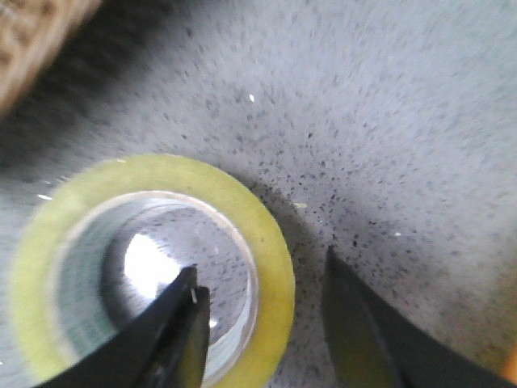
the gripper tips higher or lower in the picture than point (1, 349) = higher
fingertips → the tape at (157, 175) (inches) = 2.6
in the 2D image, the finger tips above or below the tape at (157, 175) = below
